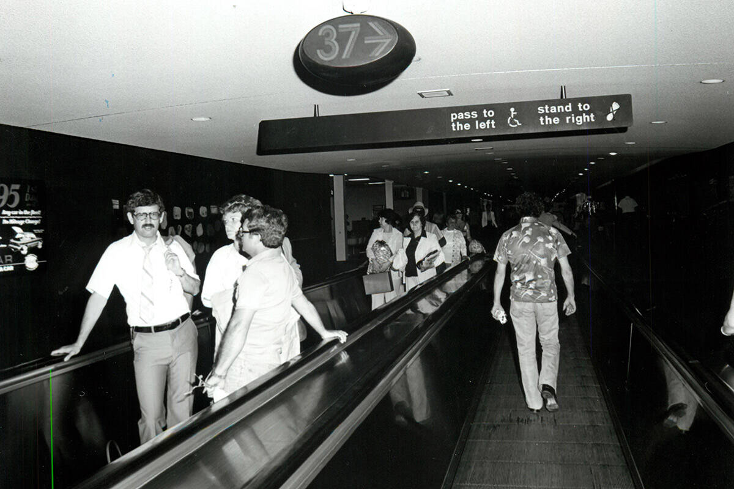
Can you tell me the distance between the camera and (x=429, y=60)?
3.84 metres

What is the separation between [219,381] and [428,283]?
10.9 ft

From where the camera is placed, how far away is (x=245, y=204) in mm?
3674

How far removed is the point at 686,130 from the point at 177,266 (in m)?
7.11

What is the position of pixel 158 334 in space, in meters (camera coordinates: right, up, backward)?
(-1.27, -0.55, -3.58)

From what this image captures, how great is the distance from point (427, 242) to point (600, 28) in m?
4.04

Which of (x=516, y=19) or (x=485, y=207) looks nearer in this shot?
(x=516, y=19)

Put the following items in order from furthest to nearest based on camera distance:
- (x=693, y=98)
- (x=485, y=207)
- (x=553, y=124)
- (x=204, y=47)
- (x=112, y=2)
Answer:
(x=485, y=207) → (x=693, y=98) → (x=553, y=124) → (x=204, y=47) → (x=112, y=2)

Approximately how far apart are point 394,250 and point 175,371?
409 centimetres

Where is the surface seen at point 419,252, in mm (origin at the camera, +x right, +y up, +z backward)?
(631, -100, -7078)

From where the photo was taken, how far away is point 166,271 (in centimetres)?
369

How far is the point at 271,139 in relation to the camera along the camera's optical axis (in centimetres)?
514

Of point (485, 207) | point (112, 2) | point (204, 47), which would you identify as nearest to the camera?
point (112, 2)

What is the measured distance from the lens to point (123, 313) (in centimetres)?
723

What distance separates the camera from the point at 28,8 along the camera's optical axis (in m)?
2.67

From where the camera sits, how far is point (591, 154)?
1138 cm

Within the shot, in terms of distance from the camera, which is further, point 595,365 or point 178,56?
point 595,365

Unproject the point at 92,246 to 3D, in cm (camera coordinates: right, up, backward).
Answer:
(-316, -2, -674)

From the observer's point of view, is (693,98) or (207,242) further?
(207,242)

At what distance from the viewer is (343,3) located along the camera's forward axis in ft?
9.20

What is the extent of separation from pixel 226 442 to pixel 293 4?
1.99m

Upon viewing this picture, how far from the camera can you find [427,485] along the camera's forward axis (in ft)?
9.87

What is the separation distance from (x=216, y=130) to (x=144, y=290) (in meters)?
3.36
